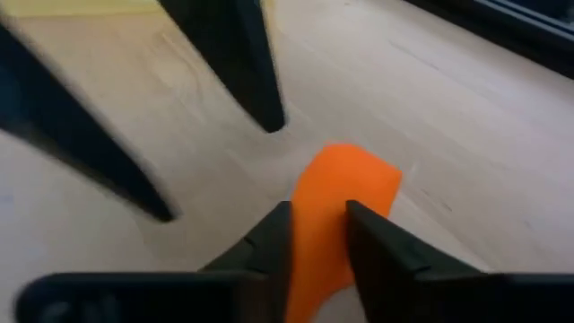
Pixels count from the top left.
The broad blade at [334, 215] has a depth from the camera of 109 millimeters.
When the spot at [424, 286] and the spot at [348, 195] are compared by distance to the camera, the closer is the spot at [424, 286].
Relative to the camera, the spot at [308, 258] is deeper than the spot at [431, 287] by 51 millimeters.
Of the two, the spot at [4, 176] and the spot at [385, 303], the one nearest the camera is the spot at [385, 303].
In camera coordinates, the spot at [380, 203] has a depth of 116 millimeters.
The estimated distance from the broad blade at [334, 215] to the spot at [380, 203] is 22 millimeters.
